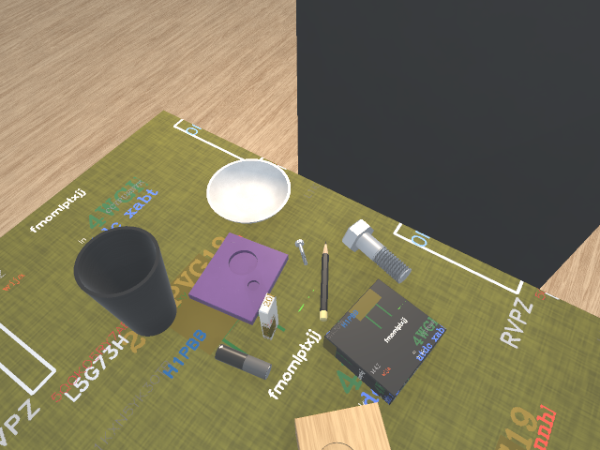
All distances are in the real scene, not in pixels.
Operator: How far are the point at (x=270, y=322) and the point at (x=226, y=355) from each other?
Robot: about 5.0 centimetres
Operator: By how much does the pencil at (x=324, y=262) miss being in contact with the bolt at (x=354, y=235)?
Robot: about 1.8 centimetres
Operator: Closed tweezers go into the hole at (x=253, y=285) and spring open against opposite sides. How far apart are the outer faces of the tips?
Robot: about 1.2 centimetres
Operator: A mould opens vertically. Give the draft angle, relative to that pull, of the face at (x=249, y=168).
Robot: about 36 degrees
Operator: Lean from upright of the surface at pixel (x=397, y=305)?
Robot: about 90 degrees
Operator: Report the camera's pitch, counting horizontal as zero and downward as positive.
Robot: about 54 degrees
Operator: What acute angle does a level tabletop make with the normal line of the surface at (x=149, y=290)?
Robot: about 6 degrees
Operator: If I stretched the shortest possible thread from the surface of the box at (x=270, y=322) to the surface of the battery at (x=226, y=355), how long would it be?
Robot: about 2.2 centimetres
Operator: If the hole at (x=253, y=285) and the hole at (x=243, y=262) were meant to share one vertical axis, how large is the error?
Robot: about 3.0 centimetres
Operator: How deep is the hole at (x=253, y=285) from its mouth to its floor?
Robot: about 0.4 centimetres
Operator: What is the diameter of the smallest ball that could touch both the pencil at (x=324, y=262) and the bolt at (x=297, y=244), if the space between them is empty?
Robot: about 1.4 centimetres
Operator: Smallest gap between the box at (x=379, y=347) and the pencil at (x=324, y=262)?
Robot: about 1.4 centimetres
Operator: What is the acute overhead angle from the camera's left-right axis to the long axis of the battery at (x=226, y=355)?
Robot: about 22 degrees
